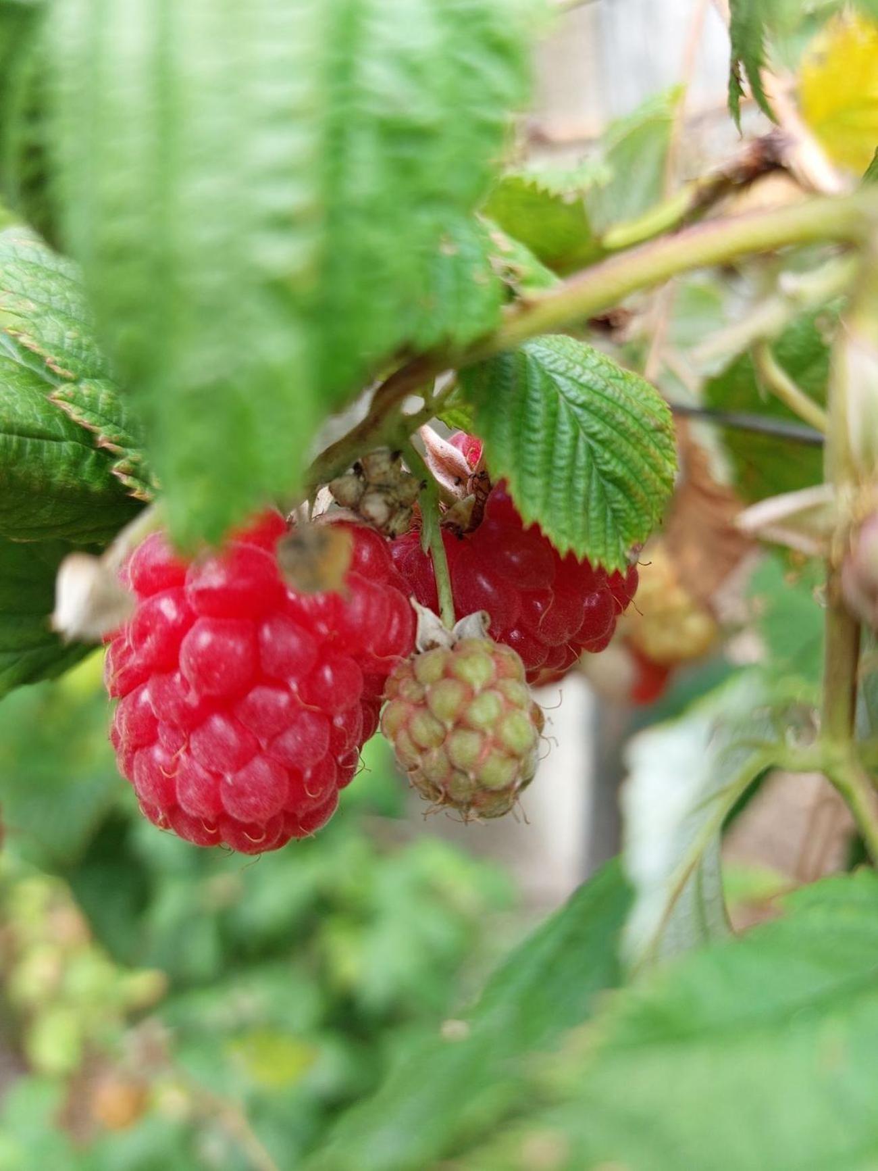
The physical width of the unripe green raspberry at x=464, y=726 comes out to 0.4 inches.
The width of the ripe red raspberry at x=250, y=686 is 0.7 inches.
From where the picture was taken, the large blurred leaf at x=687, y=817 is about 6.3 inches away.
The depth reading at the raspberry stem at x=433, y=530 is 4.5 inches.
